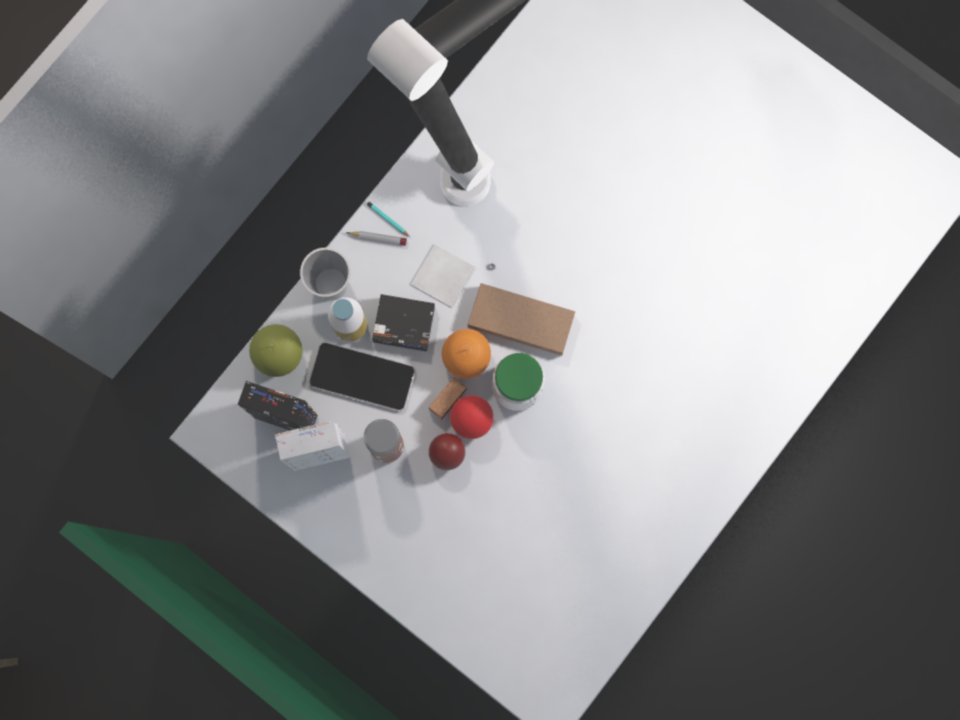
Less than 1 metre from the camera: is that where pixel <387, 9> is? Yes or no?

No.

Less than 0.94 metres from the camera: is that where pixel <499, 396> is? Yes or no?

No.

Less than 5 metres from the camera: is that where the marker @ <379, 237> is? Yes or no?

Yes.

